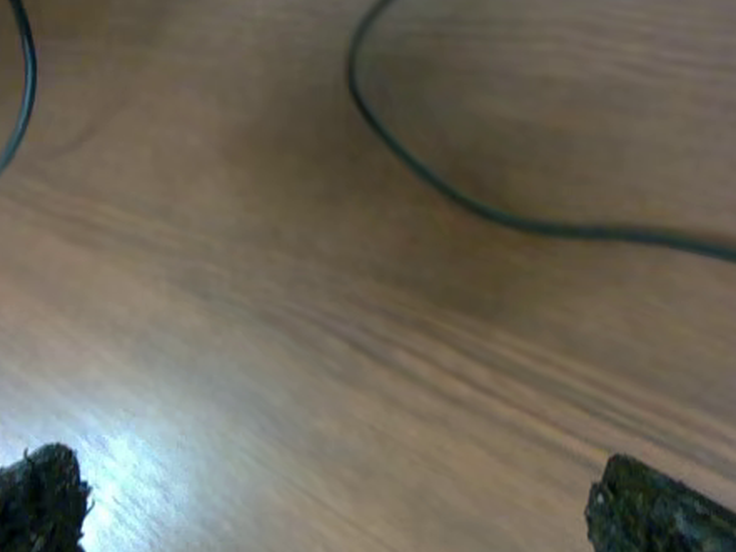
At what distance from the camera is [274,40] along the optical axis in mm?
354

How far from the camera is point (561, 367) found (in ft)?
0.740

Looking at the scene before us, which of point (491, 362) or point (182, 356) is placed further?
point (182, 356)

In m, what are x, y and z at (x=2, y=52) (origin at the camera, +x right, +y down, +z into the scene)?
(-0.354, -0.217, 0.506)

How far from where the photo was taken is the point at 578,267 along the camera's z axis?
23.5cm

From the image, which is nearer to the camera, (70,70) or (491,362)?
(491,362)

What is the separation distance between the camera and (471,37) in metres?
0.292

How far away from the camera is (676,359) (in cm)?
21.1

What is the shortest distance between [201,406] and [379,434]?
0.105m

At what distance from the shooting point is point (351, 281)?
0.277 metres

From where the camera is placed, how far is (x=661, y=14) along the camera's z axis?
254 millimetres

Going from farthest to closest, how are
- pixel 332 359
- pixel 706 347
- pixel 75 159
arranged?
pixel 75 159
pixel 332 359
pixel 706 347

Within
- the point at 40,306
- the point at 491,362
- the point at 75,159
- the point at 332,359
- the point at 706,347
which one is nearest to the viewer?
the point at 706,347

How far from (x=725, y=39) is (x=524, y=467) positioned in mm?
202

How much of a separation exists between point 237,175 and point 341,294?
0.111m

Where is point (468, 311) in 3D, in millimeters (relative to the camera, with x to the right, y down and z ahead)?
(45, 16, 248)

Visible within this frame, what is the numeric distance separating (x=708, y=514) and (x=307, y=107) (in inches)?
11.67

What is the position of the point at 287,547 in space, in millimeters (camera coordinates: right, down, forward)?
(-37, 127, 249)

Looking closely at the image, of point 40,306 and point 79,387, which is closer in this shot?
point 79,387

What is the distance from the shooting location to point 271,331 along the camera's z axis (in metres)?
0.287

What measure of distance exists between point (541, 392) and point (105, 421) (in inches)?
9.76

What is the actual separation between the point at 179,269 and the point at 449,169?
0.172 meters

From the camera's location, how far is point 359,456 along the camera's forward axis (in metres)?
0.248
